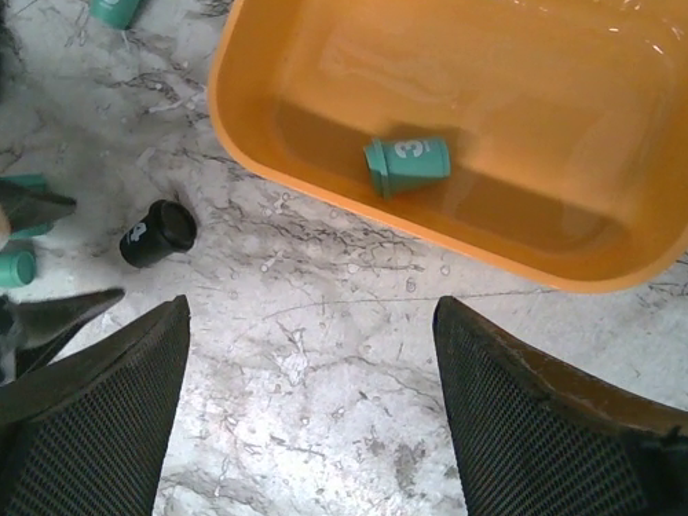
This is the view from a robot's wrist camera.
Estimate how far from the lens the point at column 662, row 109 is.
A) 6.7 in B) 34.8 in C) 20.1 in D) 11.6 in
D)

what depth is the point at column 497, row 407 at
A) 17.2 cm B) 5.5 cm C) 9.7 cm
C)

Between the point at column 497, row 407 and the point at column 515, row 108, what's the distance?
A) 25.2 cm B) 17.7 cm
A)

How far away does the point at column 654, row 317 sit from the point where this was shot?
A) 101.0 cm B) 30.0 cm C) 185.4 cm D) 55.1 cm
B)

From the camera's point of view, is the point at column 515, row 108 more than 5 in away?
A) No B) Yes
B)

